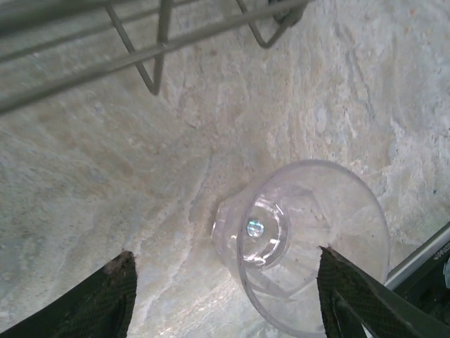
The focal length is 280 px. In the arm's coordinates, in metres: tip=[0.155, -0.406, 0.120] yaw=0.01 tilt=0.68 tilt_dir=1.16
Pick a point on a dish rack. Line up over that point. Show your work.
Dish rack: at (21, 15)
Spot straight below the gripper: (180, 236)
Error right in the picture ≈ -0.110 m
Error up in the picture ≈ 0.152 m
Picture right, in the arm's axes = (cos(yaw), sin(yaw)) = (cos(0.01), sin(0.01)) = (1.000, 0.010)
Picture up, in the arm's axes = (-sin(yaw), cos(yaw)) = (-0.010, 1.000)
Move = error right × picture right + error up × picture up = -0.110 × (1.000, 0.010) + 0.152 × (-0.010, 1.000) = (-0.112, 0.151) m
Target = tip + move = (0.155, -0.406) + (-0.112, 0.151) = (0.043, -0.255) m
Length of the move = √((-0.112)² + 0.151²) = 0.188 m
Lined up before the move (within 0.02 m)? 0.188 ≥ 0.02, so no
